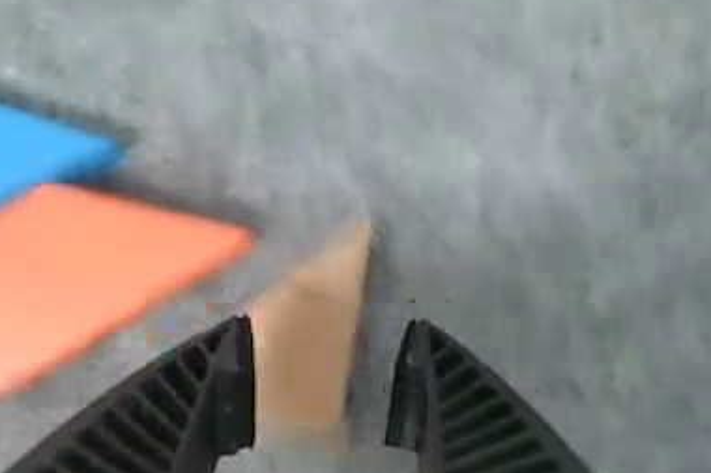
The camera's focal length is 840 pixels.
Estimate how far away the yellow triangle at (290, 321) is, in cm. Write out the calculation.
Physical span ≈ 1.8 cm
Endpoints: (249, 315), (356, 331)
Span in the image = √((356 - 249)² + (331 - 315)²) = 108 px
Depth = focal length × physical span / span in the image = 840 × 1.8 / 108 = 14.0 cm
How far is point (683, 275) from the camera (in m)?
0.132
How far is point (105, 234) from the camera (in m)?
0.138
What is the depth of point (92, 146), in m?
0.142
